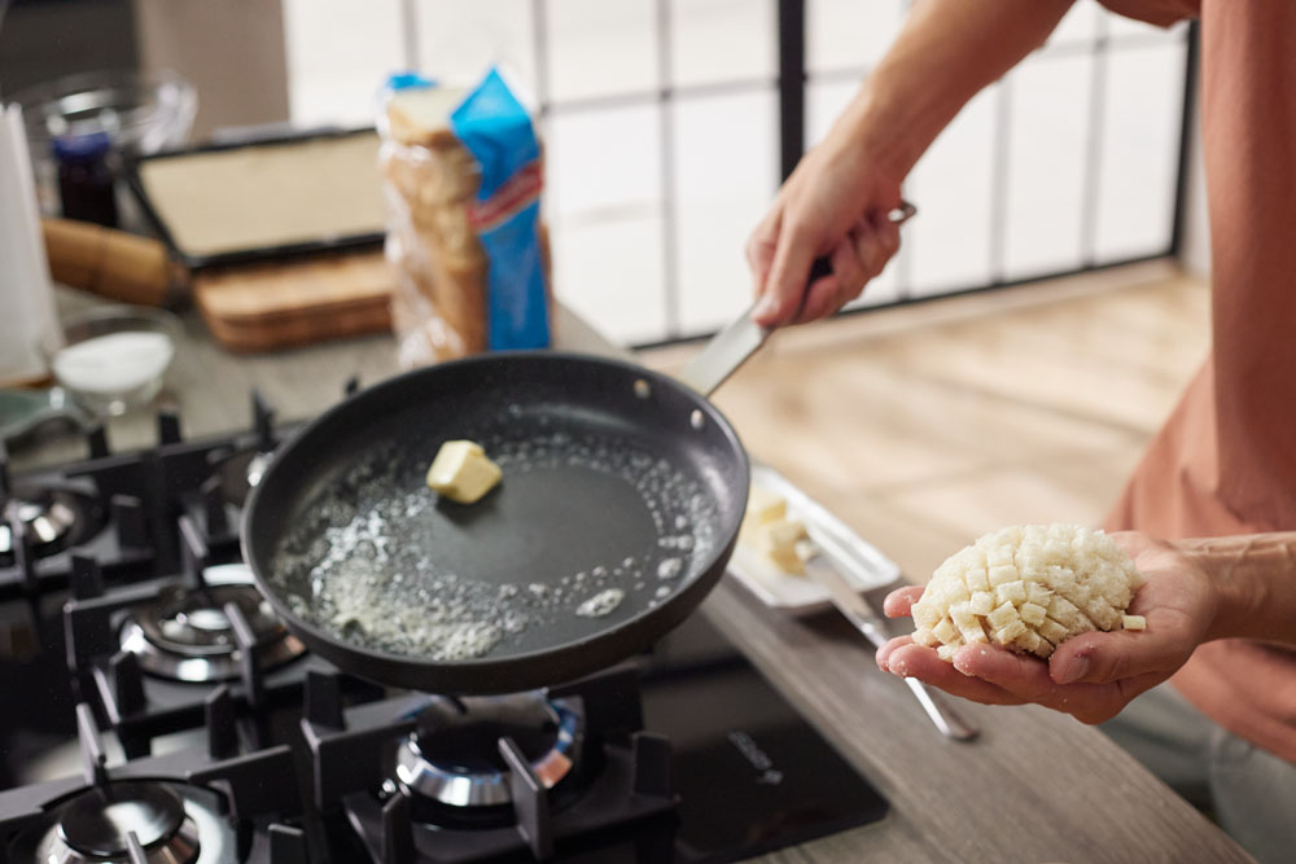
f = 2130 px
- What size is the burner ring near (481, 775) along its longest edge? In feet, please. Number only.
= 0.3
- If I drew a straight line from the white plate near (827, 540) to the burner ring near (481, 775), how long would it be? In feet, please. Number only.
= 1.0
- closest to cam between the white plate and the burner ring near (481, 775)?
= burner ring
